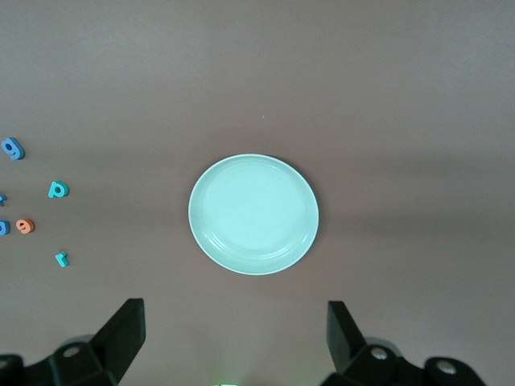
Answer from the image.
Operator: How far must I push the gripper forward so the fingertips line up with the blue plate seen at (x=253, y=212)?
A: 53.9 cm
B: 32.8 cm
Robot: B
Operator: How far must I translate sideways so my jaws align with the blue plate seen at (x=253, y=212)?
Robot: 0.4 cm to the right
